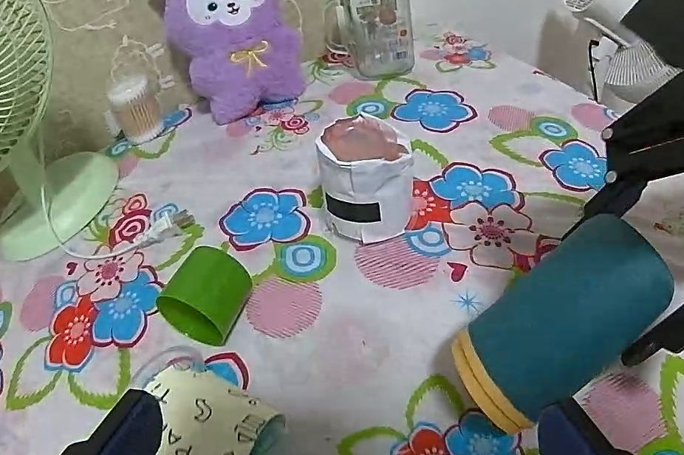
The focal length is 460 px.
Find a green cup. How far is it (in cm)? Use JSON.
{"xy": [204, 296], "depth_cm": 27.1}
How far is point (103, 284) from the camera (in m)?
0.357
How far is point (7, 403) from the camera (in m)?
0.282
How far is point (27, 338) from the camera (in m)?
0.326
